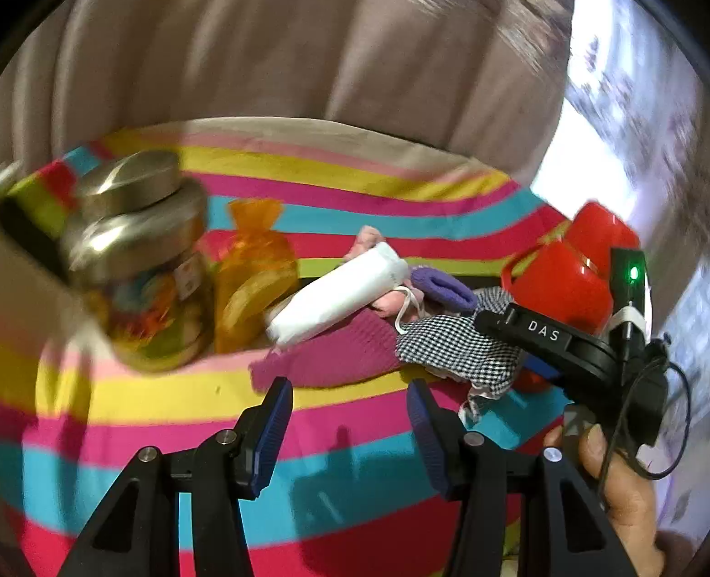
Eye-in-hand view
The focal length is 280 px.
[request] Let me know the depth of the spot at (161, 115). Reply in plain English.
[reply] The estimated depth of the spot at (161, 115) from the camera is 30.9 cm.
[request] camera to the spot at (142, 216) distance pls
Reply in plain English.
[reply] In camera coordinates, the spot at (142, 216) has a depth of 14.0 cm.
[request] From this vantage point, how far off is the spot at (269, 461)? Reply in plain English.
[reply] Measured from the camera, the spot at (269, 461) is 7.4 cm away.
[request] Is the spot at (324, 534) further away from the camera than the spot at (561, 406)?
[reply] no
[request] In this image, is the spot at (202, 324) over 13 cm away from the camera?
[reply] yes
